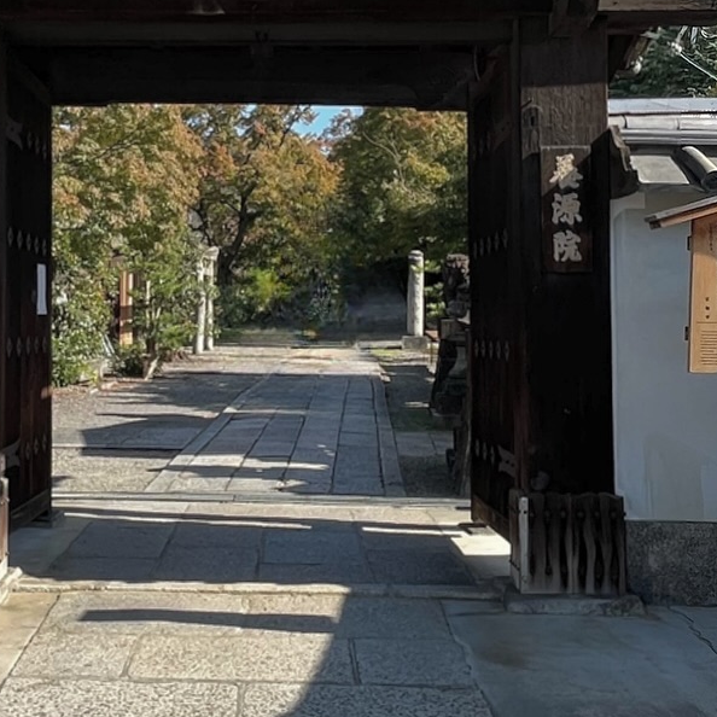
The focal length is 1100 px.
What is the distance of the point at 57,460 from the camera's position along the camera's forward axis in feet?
39.7

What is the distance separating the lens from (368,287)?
45.1 metres

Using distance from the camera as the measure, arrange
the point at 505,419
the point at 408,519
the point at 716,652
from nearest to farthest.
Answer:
the point at 716,652
the point at 505,419
the point at 408,519

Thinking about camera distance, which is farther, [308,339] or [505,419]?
[308,339]

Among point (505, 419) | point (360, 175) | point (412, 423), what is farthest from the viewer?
point (360, 175)

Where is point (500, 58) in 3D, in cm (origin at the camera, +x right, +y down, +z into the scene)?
(85, -180, 653)

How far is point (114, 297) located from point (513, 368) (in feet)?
59.5

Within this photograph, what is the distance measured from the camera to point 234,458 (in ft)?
40.9

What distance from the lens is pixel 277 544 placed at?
7722 mm

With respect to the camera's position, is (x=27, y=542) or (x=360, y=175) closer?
(x=27, y=542)

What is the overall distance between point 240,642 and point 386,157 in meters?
31.6

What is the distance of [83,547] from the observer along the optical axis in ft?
24.3

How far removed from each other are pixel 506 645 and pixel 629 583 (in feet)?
3.45

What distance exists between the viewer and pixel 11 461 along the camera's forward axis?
7.14 meters

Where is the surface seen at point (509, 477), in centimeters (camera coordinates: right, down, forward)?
(87, 67, 675)

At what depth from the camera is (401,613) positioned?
6.12m

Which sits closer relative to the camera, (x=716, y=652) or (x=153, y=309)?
(x=716, y=652)

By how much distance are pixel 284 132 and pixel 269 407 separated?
21.3 meters

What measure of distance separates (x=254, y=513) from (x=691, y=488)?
3.65 m

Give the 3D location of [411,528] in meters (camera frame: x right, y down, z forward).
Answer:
(0.36, 1.20, 8.38)

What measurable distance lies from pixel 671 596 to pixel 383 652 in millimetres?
1838

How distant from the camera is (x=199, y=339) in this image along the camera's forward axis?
31593 millimetres

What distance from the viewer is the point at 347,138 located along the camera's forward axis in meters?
38.4
